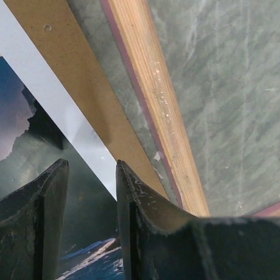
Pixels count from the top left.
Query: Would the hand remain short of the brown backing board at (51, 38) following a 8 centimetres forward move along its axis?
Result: No
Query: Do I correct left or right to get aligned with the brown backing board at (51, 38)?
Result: left
